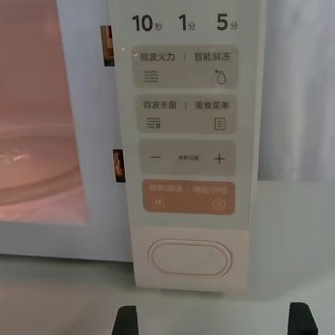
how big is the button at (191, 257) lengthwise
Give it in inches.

2.2 inches.

